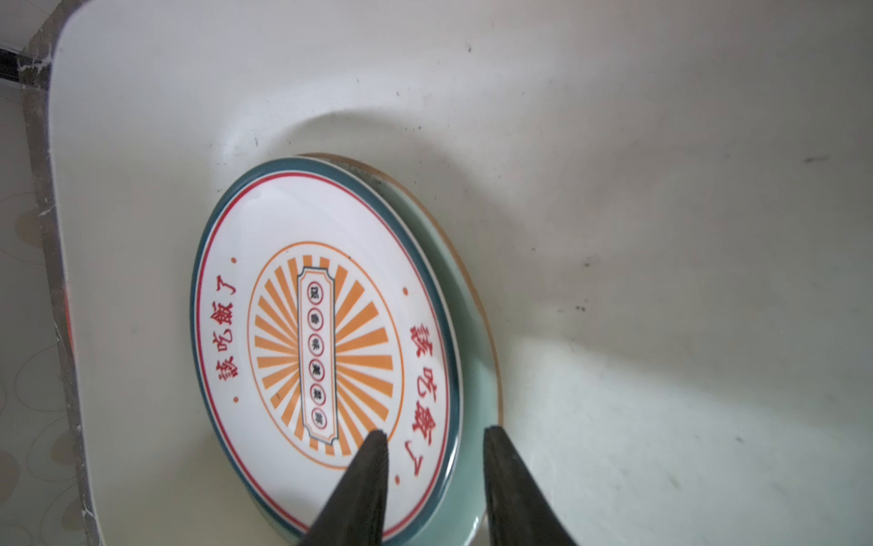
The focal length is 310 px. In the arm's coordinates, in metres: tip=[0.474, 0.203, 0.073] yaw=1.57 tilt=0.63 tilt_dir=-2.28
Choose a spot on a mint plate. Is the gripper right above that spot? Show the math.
Mint plate: pixel (476, 378)
Going straight down, the gripper lands at: (458, 416)
Gap right in the picture ≈ 0.004 m
Gap up in the picture ≈ 0.012 m
Picture right, in the arm's axes = (cos(yaw), sin(yaw)) = (cos(1.57), sin(1.57)) = (0.001, 1.000)
Picture up, in the arm's axes = (-sin(yaw), cos(yaw)) = (-1.000, 0.001)
Move = gap right × picture right + gap up × picture up = 0.004 × (0.001, 1.000) + 0.012 × (-1.000, 0.001) = (-0.012, 0.004) m
Target = tip + move = (0.474, 0.203) + (-0.012, 0.004) = (0.462, 0.207) m
Length of the move = √((-0.012)² + 0.004²) = 0.013 m
Lined up (within 0.02 m)? 0.013 < 0.02, so yes
